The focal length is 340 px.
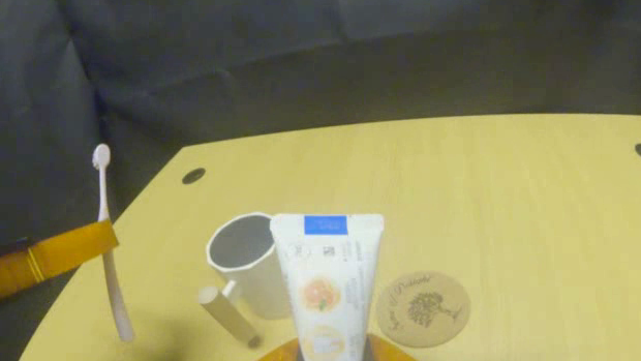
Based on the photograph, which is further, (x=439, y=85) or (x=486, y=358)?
(x=439, y=85)

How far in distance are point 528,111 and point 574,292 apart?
17.08 inches

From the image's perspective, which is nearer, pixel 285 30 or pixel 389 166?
pixel 389 166

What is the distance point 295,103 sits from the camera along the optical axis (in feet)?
2.365

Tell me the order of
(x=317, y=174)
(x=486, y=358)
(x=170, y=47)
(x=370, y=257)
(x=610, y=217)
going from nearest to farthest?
(x=370, y=257) < (x=486, y=358) < (x=610, y=217) < (x=317, y=174) < (x=170, y=47)

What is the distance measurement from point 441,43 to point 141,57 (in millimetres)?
727

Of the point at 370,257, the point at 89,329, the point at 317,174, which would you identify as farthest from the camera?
the point at 317,174

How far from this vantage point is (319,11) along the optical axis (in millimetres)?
569

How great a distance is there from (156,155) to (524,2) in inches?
41.25

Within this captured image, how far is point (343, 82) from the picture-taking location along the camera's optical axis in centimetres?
65.3

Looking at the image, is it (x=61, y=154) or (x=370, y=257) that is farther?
(x=61, y=154)

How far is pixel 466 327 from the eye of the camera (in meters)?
0.263

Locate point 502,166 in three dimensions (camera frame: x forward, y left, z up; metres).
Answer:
(0.453, -0.277, 0.030)

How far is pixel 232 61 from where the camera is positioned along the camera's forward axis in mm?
690

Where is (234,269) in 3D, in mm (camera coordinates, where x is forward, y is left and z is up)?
(265, 74, -84)

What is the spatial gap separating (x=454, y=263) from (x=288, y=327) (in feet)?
0.643

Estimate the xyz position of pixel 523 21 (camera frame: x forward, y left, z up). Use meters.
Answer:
(0.432, -0.344, 0.322)

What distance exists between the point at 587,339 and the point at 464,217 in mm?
232

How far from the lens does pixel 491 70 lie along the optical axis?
0.522m

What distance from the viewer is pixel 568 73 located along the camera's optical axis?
45.7 cm

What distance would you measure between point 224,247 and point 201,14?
2.024 feet

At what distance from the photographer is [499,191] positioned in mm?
409

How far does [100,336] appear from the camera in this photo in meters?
0.342
